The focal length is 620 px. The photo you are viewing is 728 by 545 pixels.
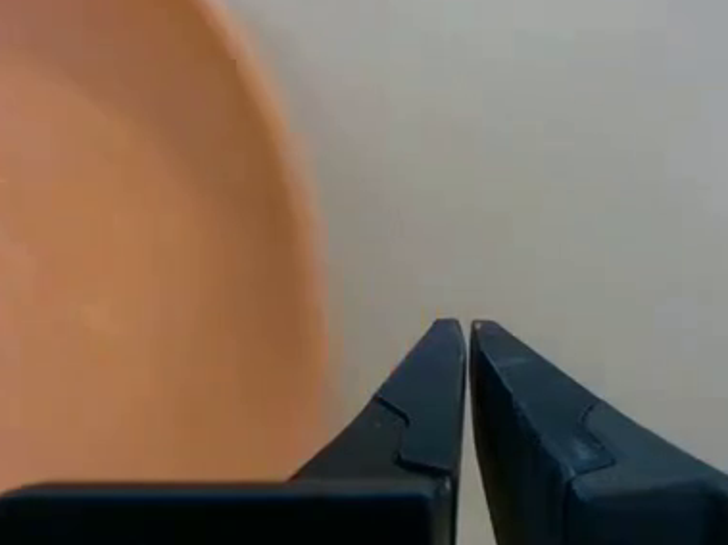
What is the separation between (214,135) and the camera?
0.168m

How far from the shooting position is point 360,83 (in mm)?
179

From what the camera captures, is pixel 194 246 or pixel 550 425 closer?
pixel 550 425

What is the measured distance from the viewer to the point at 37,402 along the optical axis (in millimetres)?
169

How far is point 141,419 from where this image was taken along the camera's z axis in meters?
0.164

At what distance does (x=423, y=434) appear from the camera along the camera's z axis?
0.066 metres

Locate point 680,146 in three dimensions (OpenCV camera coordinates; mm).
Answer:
(87, -34, 161)

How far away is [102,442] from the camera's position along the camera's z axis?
0.543 feet

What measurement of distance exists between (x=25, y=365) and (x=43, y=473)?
28 millimetres

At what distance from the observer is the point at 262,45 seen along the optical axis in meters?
0.184

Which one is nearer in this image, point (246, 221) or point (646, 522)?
point (646, 522)

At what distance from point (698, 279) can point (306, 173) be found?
0.365 ft

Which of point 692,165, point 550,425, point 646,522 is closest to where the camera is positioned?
point 646,522

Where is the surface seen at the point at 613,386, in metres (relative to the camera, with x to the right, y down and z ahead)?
(0.068, 0.031, 0.162)

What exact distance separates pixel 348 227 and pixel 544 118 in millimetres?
63

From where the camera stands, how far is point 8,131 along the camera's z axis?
0.174 metres

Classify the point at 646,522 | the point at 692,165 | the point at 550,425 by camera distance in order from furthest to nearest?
the point at 692,165 > the point at 550,425 > the point at 646,522

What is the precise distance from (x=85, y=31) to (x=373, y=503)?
0.173m

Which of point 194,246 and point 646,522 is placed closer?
point 646,522

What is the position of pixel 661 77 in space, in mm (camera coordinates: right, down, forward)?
(83, -54, 162)

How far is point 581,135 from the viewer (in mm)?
166

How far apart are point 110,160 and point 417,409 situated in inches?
5.22

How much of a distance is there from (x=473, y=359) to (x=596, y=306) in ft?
0.281
